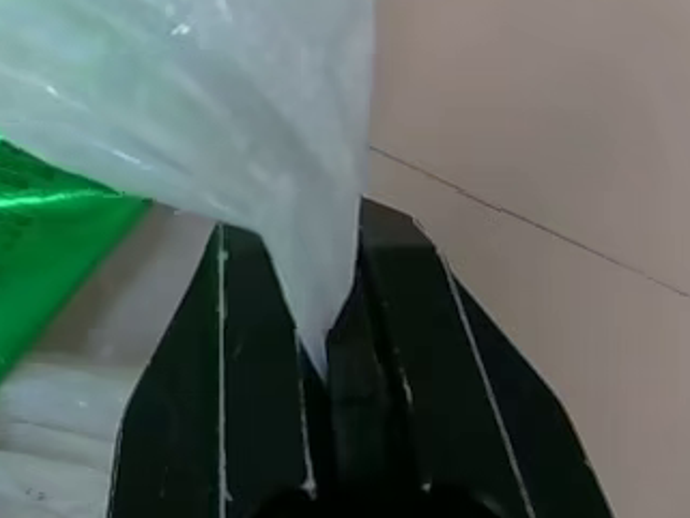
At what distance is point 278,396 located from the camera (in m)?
0.063

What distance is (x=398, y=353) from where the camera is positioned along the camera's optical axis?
0.066 metres

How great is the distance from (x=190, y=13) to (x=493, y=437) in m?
0.043

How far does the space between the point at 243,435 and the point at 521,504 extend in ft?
0.063

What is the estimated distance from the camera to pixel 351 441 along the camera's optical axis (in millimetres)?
65

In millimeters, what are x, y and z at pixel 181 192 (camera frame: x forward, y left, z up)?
(73, 14, 6)

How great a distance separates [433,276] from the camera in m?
0.072

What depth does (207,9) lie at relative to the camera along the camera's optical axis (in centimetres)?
7.3

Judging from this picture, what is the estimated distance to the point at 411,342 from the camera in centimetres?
6.7

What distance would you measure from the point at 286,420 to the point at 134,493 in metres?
0.012

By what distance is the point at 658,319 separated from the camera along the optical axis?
0.176 metres

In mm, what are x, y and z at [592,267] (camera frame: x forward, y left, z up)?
(181, -49, -1)

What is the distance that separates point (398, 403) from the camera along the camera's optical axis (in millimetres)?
65

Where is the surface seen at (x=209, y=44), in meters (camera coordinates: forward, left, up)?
(0.072, 0.012, 0.019)

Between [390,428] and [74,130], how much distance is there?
0.129 ft

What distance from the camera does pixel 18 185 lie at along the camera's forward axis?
0.096m
